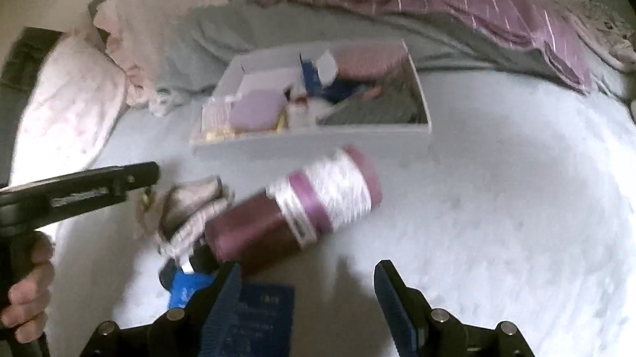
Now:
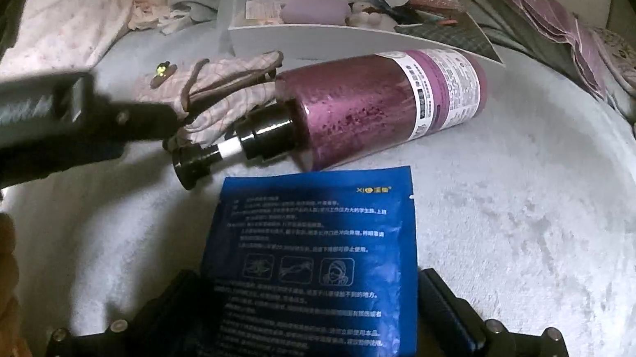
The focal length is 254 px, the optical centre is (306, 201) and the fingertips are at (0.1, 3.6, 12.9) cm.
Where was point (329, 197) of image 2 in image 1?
[241, 300]
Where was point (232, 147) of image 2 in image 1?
[189, 267]
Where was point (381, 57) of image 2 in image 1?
[266, 197]
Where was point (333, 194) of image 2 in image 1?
[243, 298]
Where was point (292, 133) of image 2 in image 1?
[216, 260]
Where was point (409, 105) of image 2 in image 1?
[287, 233]
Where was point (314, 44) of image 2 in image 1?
[249, 152]
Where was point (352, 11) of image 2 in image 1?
[289, 100]
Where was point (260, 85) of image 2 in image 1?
[210, 205]
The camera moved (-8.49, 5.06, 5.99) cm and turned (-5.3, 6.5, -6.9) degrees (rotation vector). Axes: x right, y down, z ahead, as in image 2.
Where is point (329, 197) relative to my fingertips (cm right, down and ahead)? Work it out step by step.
In image 1: (241, 300)
Lens distortion: too large to triangulate
Depth by eye: about 11.1 cm
Right of the camera = (x - centre x) * depth / focal length = (329 - 306) * 11.1 / 254 = 1.0 cm
Down from the camera = (y - centre y) * depth / focal length = (197 - 201) * 11.1 / 254 = -0.2 cm
Offset = (right, down, depth) - fingertips = (1.0, -0.2, 11.1) - (0.1, 3.6, 12.9) = (0.9, -3.8, -1.8) cm
Would closing now pinch that exact spot? no
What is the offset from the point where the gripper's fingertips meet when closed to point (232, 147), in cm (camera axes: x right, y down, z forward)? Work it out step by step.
In image 1: (189, 267)
Lens distortion: too large to triangulate
Depth by eye: about 11.8 cm
Right of the camera: about -3.6 cm
Down from the camera: about -2.6 cm
Offset = (right, down, depth) - fingertips = (-3.6, -2.6, 11.8) - (0.1, 3.6, 12.9) = (-3.7, -6.2, -1.1) cm
Would closing now pinch that exact spot? no
